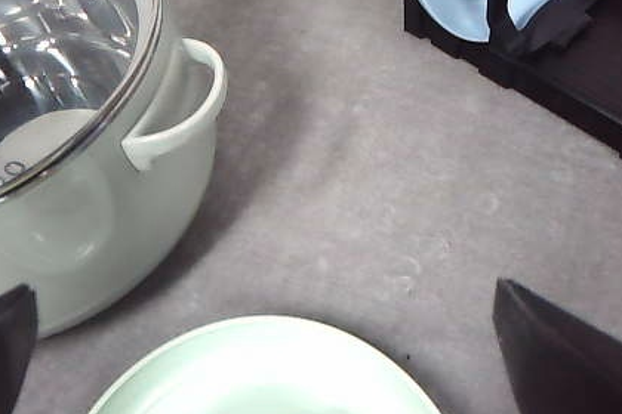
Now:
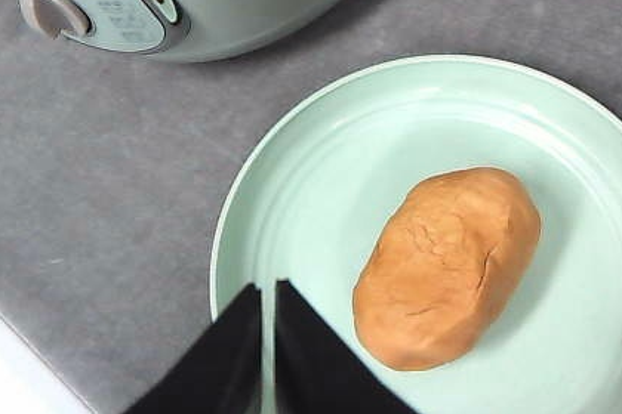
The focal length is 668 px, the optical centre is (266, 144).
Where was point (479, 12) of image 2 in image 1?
[276, 270]
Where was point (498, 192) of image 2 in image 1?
out of view
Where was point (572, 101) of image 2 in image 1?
[358, 350]
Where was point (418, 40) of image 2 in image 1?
[227, 300]
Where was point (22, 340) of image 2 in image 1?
out of view
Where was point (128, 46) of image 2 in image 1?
out of view
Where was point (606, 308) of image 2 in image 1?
out of view
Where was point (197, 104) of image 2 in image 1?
hidden
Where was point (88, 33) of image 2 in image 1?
out of view
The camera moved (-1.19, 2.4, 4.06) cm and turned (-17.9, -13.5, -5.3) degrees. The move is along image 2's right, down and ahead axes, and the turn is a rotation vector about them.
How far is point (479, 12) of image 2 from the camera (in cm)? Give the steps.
Match in image 1: (276, 270)
Lens distortion: small
Without the rotation = (276, 270) rotated by (17.9, 13.5, 5.3) degrees = (435, 67)
Shift in y = 67 - 12 = 55 px
Pixels from centre = 67 - 144 = -77 px
Depth = (focal length · move down - pixels from centre · move ahead) / shift = (668 · 2.4 - (-77) · 4.06) / 55 = (1603.2 - (-312.62)) / 55 = 1915.82 / 55 = 34.8 cm
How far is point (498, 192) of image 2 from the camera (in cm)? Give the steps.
Match in image 1: out of view, so can't triangulate
Depth by eye ≈ 25.8 cm
